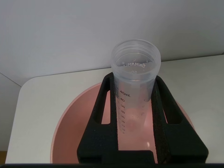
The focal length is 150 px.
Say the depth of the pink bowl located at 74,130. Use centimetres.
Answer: 18.9 cm
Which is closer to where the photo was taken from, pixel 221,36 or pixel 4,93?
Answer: Pixel 221,36
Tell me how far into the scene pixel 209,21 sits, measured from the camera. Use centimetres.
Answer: 20.2 cm
